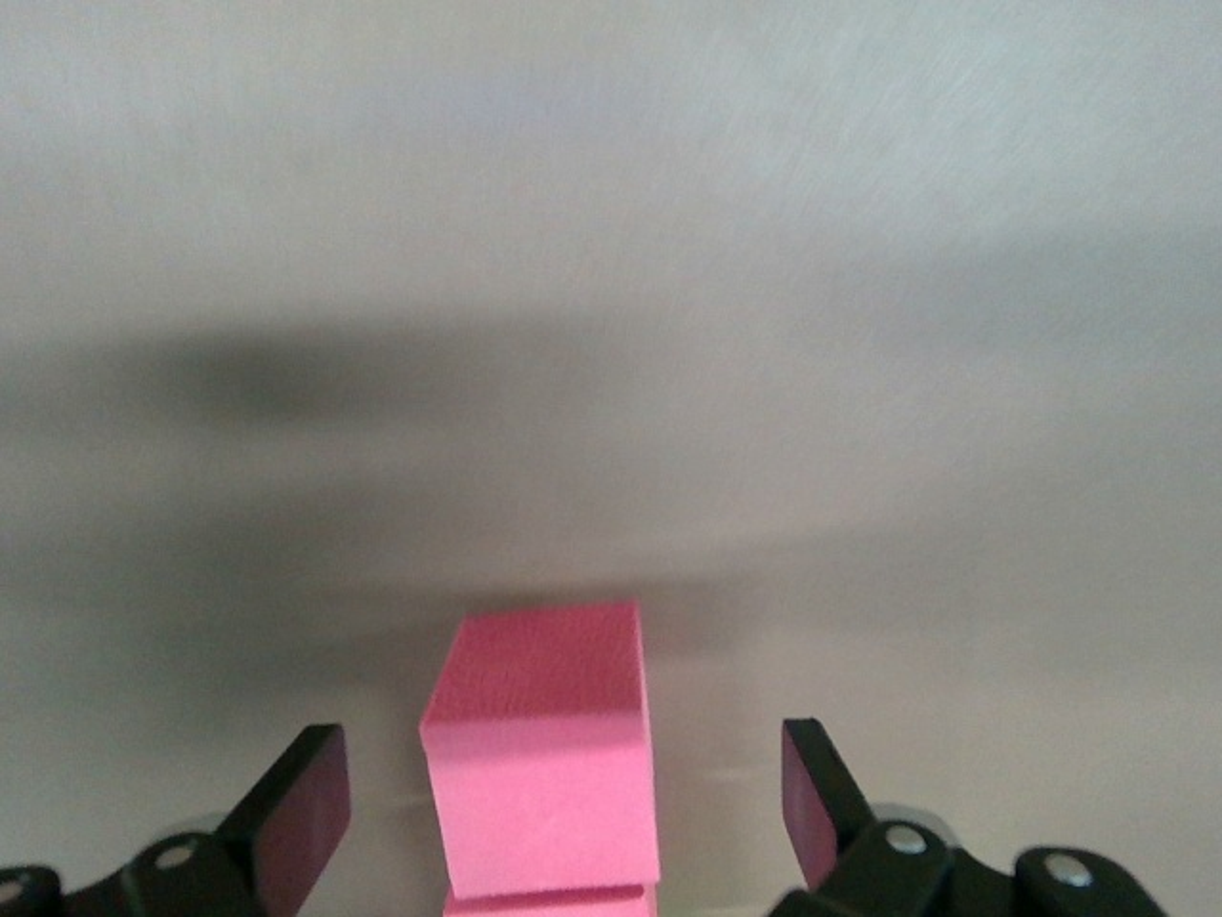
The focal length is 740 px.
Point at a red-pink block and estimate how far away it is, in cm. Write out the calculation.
Location: (537, 717)
Endpoints: (428, 760), (649, 743)
Span in pixels = √((649 - 428)² + (760 - 743)²) = 222 px
True span ≈ 5.9 cm
Distance = focal length × true span / span in pixels = 740 × 5.9 / 222 = 19.7 cm
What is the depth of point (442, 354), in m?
0.221
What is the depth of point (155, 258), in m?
0.213
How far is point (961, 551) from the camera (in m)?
0.242
